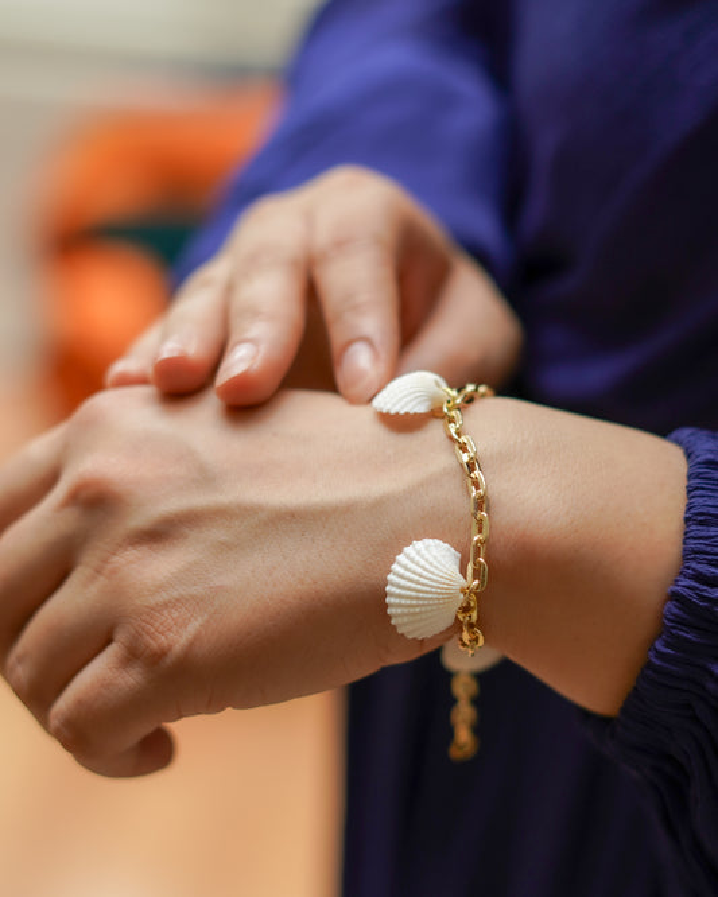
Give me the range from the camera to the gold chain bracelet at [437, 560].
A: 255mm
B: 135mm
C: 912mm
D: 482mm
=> A
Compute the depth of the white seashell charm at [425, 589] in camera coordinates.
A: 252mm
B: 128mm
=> A
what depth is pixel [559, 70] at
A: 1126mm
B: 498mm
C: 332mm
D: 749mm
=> C
